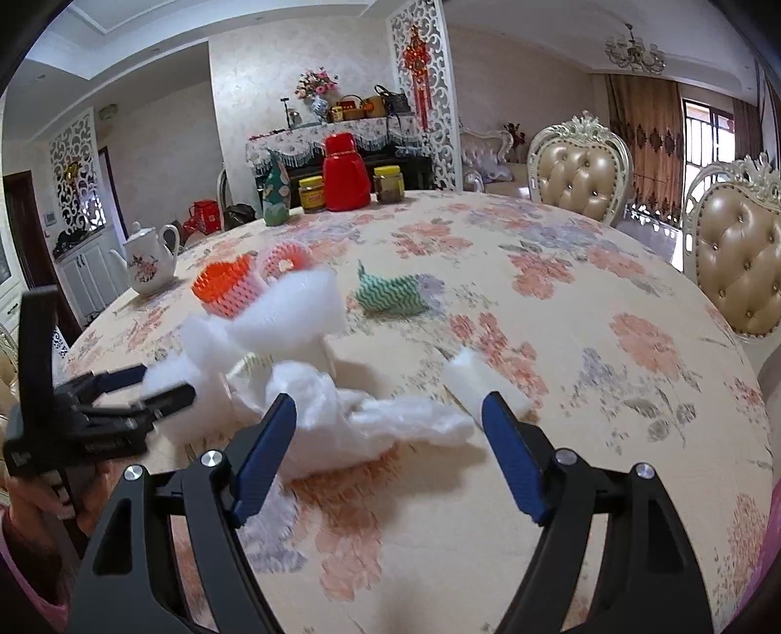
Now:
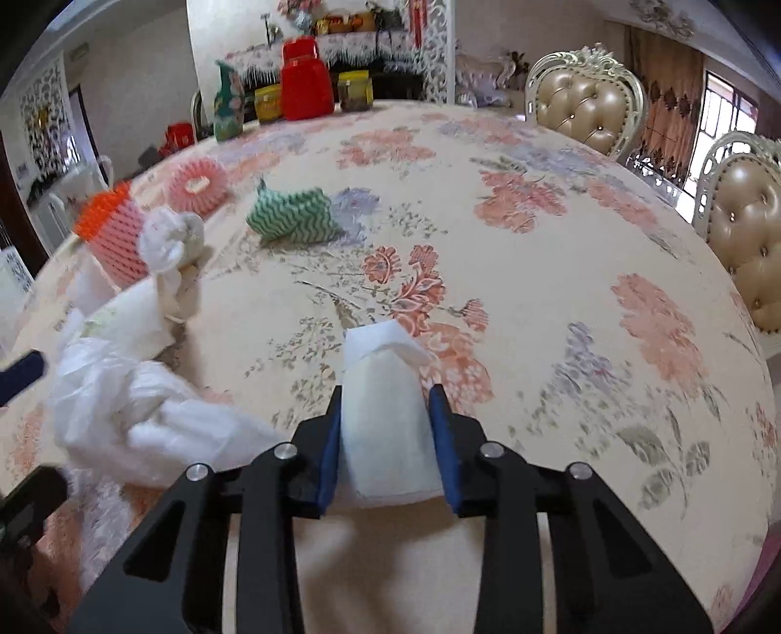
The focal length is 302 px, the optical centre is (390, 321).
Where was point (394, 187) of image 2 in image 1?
[451, 273]
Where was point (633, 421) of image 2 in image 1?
[633, 396]
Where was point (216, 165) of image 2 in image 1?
[305, 250]
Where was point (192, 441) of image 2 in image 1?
[396, 418]
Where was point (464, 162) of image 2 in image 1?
[495, 249]
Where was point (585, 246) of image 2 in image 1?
[589, 301]
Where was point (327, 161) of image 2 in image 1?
[389, 251]
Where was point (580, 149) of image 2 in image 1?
[580, 221]
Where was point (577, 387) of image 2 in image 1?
[594, 382]
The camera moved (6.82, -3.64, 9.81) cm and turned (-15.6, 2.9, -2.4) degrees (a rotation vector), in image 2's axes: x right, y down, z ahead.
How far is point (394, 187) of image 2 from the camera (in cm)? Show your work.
In image 1: (451, 273)
Lens distortion: too large to triangulate
Depth ~ 29.3 cm
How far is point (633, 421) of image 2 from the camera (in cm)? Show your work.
In image 1: (633, 396)
Lens distortion: too large to triangulate
Depth ~ 11.8 cm
